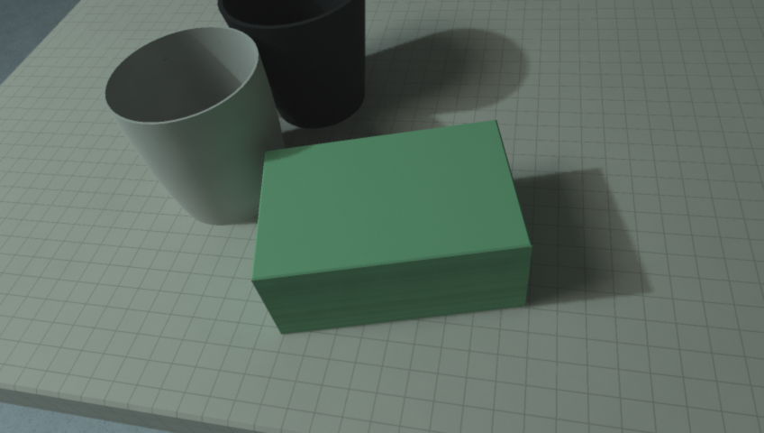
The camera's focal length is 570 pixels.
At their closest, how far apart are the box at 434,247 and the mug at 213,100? 0.7 cm
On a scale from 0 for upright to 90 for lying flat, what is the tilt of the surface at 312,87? 9 deg
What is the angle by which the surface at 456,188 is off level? 0 deg
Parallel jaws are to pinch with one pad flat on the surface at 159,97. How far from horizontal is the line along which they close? 2 deg
